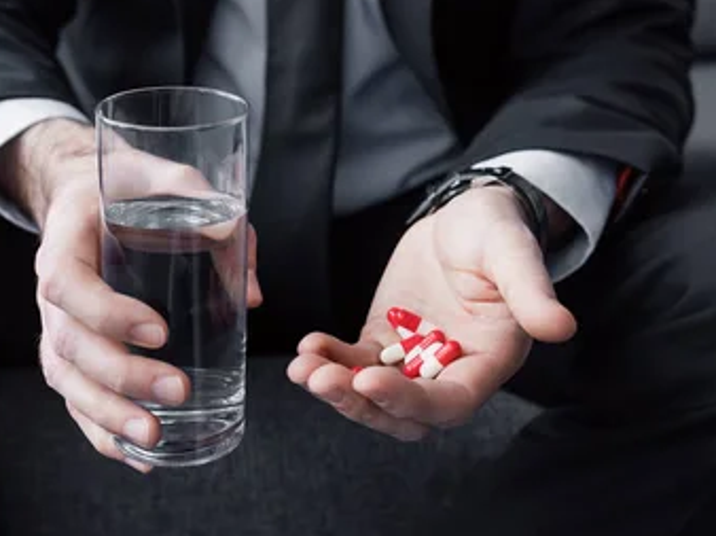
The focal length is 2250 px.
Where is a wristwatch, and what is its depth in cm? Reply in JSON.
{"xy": [488, 179], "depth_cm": 107.3}
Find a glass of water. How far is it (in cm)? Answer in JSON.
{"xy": [181, 253], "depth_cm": 91.7}
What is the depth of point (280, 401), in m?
1.148
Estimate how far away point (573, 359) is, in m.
1.098
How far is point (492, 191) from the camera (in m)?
1.052
